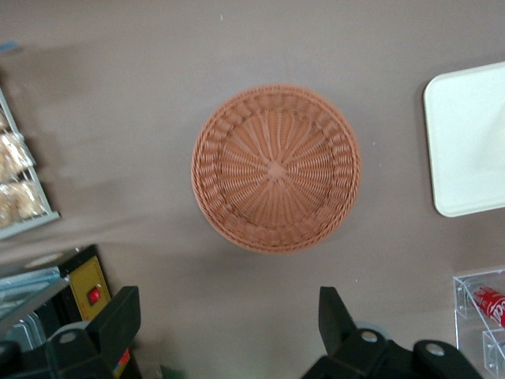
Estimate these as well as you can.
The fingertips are 0.430 m off the table.
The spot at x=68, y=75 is 0.000 m above the table.
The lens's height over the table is 0.582 m.
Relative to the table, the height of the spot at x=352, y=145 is 0.060 m.
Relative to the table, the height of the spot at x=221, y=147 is 0.017 m.
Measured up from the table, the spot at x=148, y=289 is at 0.000 m.
